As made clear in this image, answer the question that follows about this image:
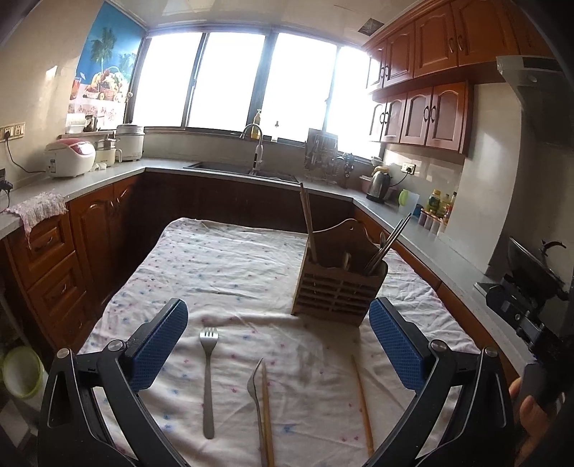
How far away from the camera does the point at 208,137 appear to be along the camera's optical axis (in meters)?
1.744

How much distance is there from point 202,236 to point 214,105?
1731 mm

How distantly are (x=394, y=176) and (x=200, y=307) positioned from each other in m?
1.961

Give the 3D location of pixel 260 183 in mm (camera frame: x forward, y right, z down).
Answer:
(1336, -99, -320)

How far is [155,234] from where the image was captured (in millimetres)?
1431

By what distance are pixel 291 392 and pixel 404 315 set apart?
1.094ft

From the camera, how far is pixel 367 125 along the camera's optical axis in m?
1.773

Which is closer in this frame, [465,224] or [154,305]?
[154,305]

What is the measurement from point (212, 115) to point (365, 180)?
1.509m

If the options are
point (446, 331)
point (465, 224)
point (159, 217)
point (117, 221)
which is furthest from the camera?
point (159, 217)

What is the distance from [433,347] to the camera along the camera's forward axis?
59 millimetres

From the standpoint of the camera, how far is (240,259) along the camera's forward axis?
0.544 metres

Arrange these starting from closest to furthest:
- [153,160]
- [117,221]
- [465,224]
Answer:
[465,224] → [117,221] → [153,160]

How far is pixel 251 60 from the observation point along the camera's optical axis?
1.607m

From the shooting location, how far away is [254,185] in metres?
1.342

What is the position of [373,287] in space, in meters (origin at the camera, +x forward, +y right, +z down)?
(0.352, 0.170, 0.090)

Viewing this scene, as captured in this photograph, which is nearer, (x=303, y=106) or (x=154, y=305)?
(x=154, y=305)

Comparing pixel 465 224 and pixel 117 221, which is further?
pixel 117 221

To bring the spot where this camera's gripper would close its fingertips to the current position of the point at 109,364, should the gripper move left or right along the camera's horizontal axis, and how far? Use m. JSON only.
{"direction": "left", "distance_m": 0.056}

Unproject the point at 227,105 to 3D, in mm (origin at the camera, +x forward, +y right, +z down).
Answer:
(1783, -452, -1222)

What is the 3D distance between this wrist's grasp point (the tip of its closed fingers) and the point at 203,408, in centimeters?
20.6

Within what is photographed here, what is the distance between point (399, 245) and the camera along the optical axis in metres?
0.843

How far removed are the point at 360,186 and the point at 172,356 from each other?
1.893m

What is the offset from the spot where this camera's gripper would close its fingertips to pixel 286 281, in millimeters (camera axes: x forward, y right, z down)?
(360, 24, 68)

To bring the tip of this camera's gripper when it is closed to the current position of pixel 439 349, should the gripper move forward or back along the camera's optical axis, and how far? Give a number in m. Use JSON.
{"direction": "back", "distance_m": 0.073}

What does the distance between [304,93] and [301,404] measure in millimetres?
2197

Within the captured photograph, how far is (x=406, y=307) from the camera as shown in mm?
455
